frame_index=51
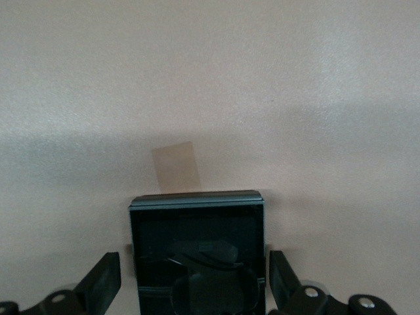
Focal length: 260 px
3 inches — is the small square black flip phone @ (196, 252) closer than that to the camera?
no
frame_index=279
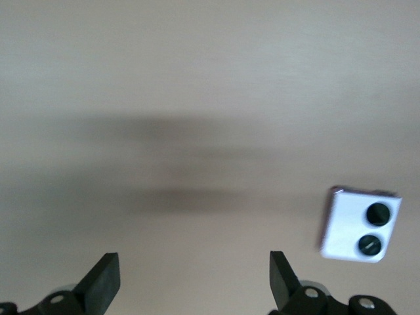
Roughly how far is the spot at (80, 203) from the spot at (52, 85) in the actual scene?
5.5 inches
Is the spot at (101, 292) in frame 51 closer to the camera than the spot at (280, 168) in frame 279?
yes
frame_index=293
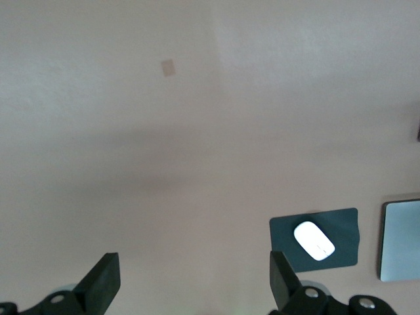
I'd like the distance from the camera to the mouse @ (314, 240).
22.7 inches
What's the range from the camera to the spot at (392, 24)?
18.5 inches
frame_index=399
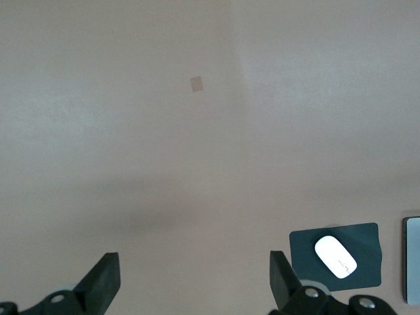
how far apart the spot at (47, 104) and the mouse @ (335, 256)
28.5 inches
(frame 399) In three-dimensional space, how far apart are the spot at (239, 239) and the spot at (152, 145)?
11.5 inches
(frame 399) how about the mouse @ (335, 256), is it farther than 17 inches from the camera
yes
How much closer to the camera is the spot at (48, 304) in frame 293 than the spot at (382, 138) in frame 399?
17.8 inches
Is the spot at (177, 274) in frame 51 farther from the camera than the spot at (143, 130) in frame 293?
no
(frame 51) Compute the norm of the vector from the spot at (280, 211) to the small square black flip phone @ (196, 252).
2.1 inches
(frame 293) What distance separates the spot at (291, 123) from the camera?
20.6 inches
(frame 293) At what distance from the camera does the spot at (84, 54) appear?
19.2 inches
